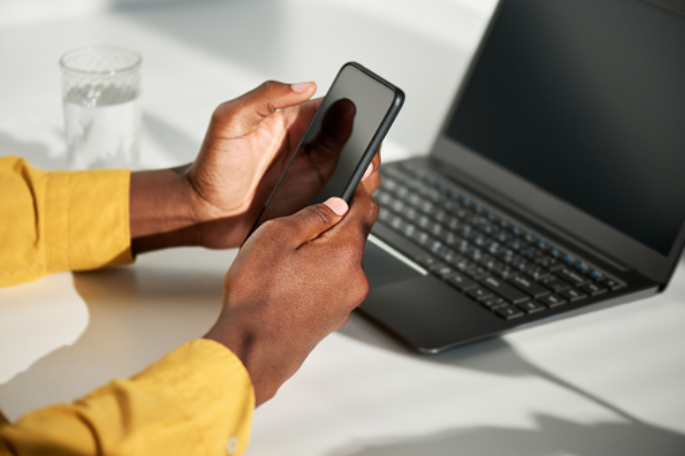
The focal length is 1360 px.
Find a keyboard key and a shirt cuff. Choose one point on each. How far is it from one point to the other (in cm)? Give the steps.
Keyboard key: pixel (505, 289), depth ≈ 104.0 cm
Shirt cuff: pixel (88, 219), depth ≈ 105.2 cm
Difference across the image ≈ 32.6 cm
Depth difference = 105.2 - 104.0 = 1.2 cm
Straight-line distance = √(difference across the image² + depth difference²) = √(32.6² + 1.2²) = 32.6 cm
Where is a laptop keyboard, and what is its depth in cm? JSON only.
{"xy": [482, 248], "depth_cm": 109.5}
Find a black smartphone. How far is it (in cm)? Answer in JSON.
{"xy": [341, 137], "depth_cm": 102.5}
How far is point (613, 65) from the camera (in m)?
1.119
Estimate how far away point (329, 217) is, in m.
0.957
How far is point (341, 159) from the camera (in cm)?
102.2
